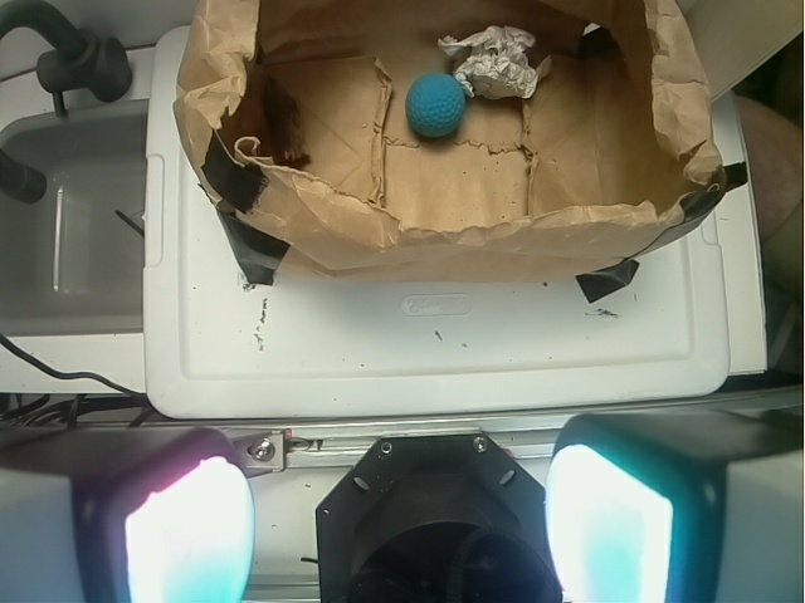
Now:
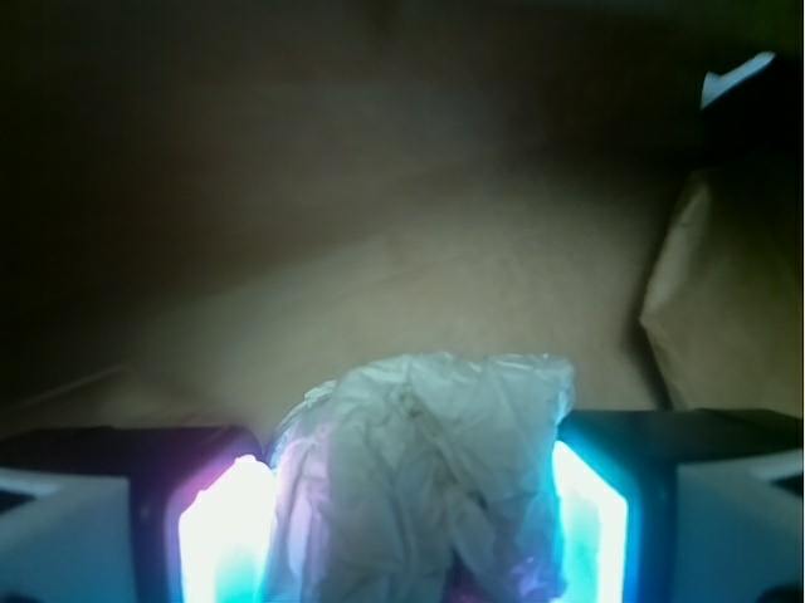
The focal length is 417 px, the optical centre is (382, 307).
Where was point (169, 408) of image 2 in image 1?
[354, 72]
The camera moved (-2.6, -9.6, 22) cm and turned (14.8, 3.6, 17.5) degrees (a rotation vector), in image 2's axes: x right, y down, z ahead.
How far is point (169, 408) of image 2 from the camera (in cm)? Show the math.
Match in image 1: (354, 72)
Lens distortion: small
Corrected for the turn = (354, 72) rotated by (-14.8, -3.6, -17.5) degrees = (284, 216)
Shift in y = 216 - 408 = -192 px
Pixels from centre = 216 - 307 = -91 px
Depth = (focal length * move down - pixels from centre * move ahead) / shift = (417 * (-9.6) - (-91) * 22) / (-192) = (-4003.2 - (-2002)) / (-192) = -2001.2 / (-192) = 10.4 cm
